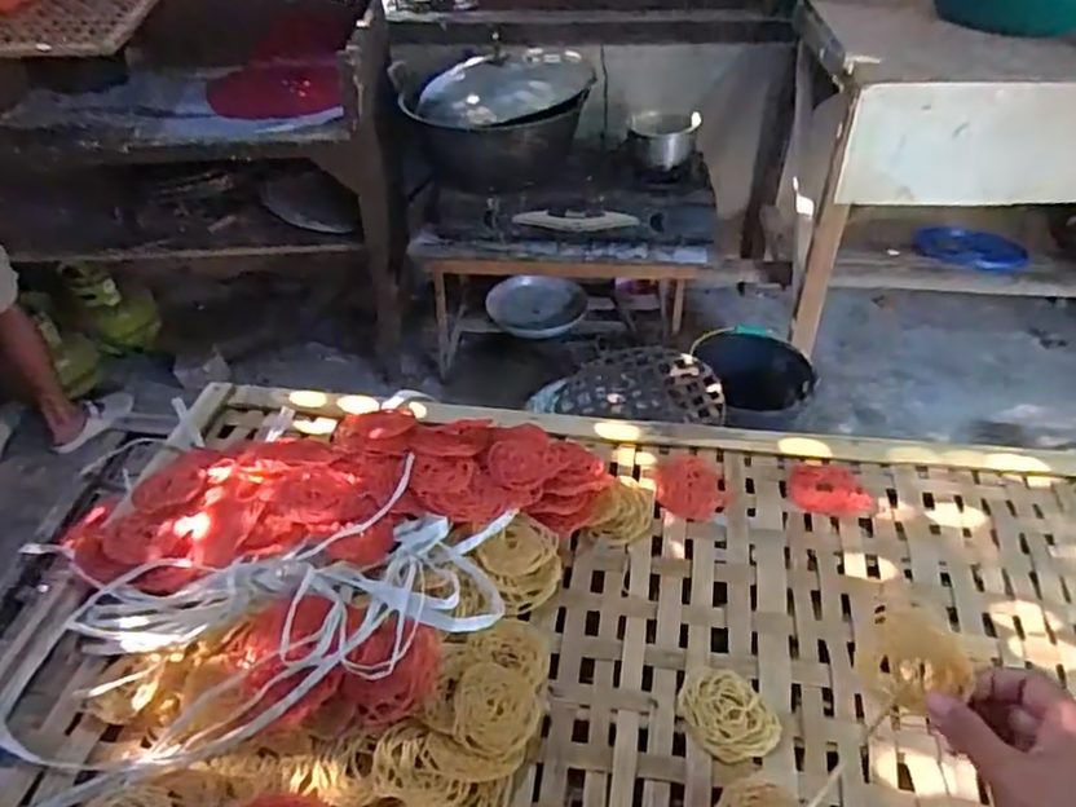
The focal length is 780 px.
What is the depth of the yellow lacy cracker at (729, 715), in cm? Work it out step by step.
Edges: (690, 673), (763, 758)
Real span ≈ 8.1 cm
Apparent span = √((763 - 690)² + (758 - 673)²) = 112 px
Depth = focal length · real span / apparent span = 780 · 8.1 / 112 = 56.4 cm
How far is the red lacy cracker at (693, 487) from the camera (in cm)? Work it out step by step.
Edges: (655, 492), (725, 492)
Real span ≈ 6.5 cm
Apparent span = 725 - 655 = 70 px
Depth = focal length · real span / apparent span = 780 · 6.5 / 70 = 72.4 cm
